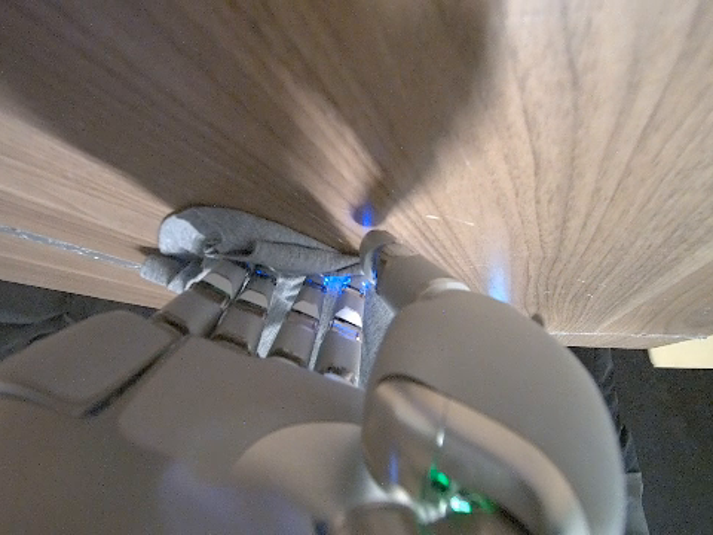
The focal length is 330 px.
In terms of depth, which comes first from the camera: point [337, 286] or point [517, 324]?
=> Point [517, 324].
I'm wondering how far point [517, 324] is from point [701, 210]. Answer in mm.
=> Approx. 140 mm.
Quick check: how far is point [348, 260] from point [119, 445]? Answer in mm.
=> Approx. 111 mm.
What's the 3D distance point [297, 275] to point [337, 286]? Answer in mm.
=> Approx. 18 mm.
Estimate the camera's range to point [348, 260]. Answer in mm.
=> Approx. 149 mm.
